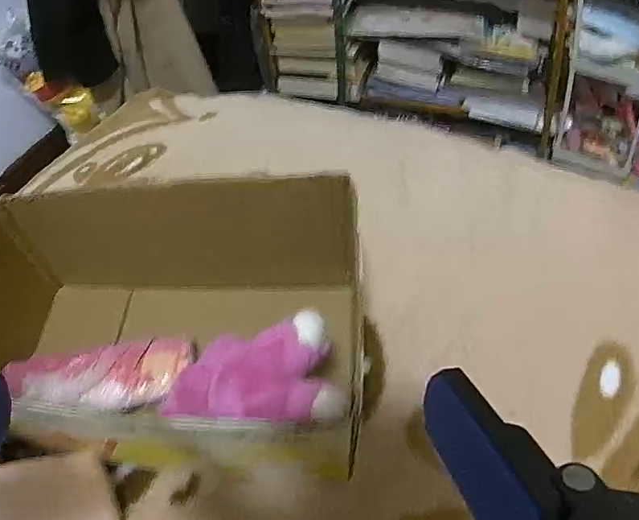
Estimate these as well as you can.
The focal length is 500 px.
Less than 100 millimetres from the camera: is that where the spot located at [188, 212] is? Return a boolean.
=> false
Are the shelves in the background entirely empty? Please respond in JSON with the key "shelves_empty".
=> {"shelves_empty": false}
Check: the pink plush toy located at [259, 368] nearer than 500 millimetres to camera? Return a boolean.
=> true
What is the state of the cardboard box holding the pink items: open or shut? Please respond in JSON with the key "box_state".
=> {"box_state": "open"}
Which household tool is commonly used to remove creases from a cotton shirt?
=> A clothes iron
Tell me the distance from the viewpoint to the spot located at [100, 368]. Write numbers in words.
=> two hundred ninety-six millimetres
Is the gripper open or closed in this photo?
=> The gripper is open.
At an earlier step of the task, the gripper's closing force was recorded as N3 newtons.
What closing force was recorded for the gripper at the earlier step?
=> N3 newtons
